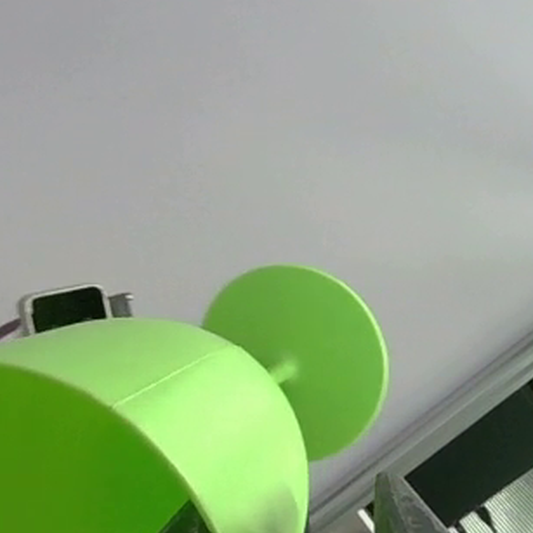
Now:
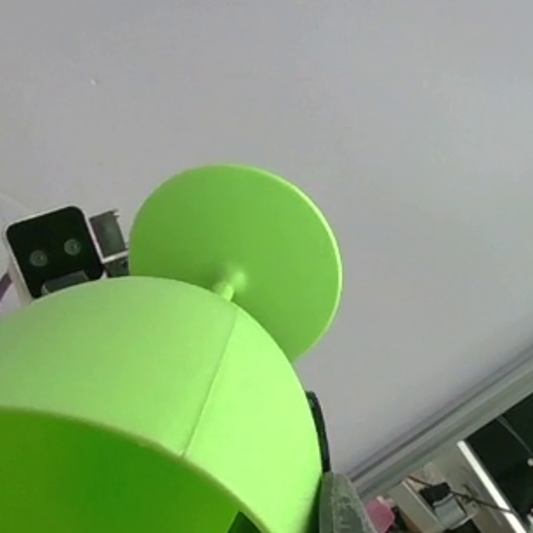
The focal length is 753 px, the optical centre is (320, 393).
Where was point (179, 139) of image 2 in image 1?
[77, 226]
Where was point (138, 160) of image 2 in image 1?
[34, 247]
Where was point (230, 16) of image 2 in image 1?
[127, 110]
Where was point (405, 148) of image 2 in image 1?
[299, 233]
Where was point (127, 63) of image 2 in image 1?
[23, 153]
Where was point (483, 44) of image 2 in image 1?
[368, 138]
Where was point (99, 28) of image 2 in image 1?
out of view
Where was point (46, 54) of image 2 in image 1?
out of view
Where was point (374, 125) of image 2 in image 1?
[268, 212]
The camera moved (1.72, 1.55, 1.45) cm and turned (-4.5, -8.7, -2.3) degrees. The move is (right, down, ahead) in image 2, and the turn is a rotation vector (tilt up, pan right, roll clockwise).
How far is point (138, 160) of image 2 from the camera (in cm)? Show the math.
Match in image 1: (34, 247)
Lens distortion: small
Corrected for the turn = (34, 247) rotated by (4.5, 8.7, 2.3) degrees = (162, 183)
Parallax in x = 162 - 138 = 24 px
Pixels from centre = 162 - 320 = -158 px
Depth = (focal length * move right - pixels from centre * move ahead) / parallax = (753 * 1.72 - (-158) * 1.45) / 24 = (1295.16 - (-229.1)) / 24 = 1524.26 / 24 = 63.5 cm
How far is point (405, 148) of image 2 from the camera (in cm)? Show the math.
Match in image 1: (299, 233)
Lens distortion: small
Corrected for the turn = (299, 233) rotated by (4.5, 8.7, 2.3) degrees = (422, 170)
Parallax in y = 170 - 148 = 22 px
Pixels from centre = 170 - 393 = -223 px
Depth = (focal length * move down - pixels from centre * move ahead) / parallax = (753 * 1.55 - (-223) * 1.45) / 22 = (1167.15 - (-323.35)) / 22 = 1490.5 / 22 = 67.8 cm
